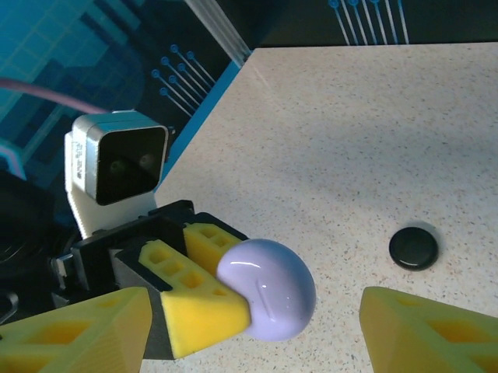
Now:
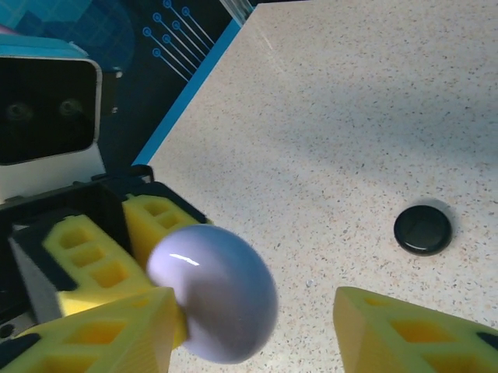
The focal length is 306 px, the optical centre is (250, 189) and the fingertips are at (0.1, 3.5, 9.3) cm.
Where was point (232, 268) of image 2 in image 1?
[288, 271]
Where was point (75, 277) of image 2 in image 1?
[169, 282]
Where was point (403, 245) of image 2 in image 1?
[398, 263]
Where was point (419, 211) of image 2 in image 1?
[409, 232]
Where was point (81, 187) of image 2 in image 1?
[147, 220]
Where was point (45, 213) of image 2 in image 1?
[127, 240]
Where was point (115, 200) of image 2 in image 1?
[176, 228]
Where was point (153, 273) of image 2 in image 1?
[222, 277]
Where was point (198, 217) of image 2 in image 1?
[241, 237]
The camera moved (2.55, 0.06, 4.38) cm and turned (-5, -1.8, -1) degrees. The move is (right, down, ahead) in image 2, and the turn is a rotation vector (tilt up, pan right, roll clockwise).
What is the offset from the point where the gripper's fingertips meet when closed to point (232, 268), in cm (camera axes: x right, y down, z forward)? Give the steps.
Same point in image 1: (288, 271)
Lens distortion: small
Corrected for the turn = (288, 271) rotated by (5, 1.8, 1) degrees = (296, 244)
Disparity in x = 296 - 232 = 64 px
Pixels from centre = 296 - 250 = 46 px
Depth = (focal length * move right - pixels from centre * move ahead) / disparity = (306 * 2.55 - 46 * 4.38) / 64 = (780.3 - 201.48) / 64 = 578.82 / 64 = 9.0 cm
Right of the camera = (x - centre x) * depth / focal length = (232 - 250) * 9.0 / 306 = -0.5 cm
Down from the camera = (y - centre y) * depth / focal length = (268 - 189) * 9.0 / 306 = 2.3 cm
From the fingertips = (right, down, depth) - fingertips = (-0.5, 2.3, 9.0) - (0.1, 3.5, 9.3) = (-0.6, -1.2, -0.3) cm
If I closed now, would that point be between the fingertips? maybe
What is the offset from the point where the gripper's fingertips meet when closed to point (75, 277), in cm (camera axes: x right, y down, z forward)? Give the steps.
Same point in image 1: (169, 282)
Lens distortion: small
Corrected for the turn = (169, 282) rotated by (5, 1.8, 1) degrees = (180, 252)
Disparity in x = 180 - 75 = 105 px
Pixels from centre = 180 - 250 = -70 px
Depth = (focal length * move right - pixels from centre * move ahead) / disparity = (306 * 2.55 - (-70) * 4.38) / 105 = (780.3 - (-306.6)) / 105 = 1086.9 / 105 = 10.4 cm
Right of the camera = (x - centre x) * depth / focal length = (75 - 250) * 10.4 / 306 = -5.9 cm
Down from the camera = (y - centre y) * depth / focal length = (277 - 189) * 10.4 / 306 = 3.0 cm
From the fingertips = (right, down, depth) - fingertips = (-5.9, 3.0, 10.4) - (0.1, 3.5, 9.3) = (-6.0, -0.5, 1.1) cm
If I closed now, would that point be between the fingertips? no
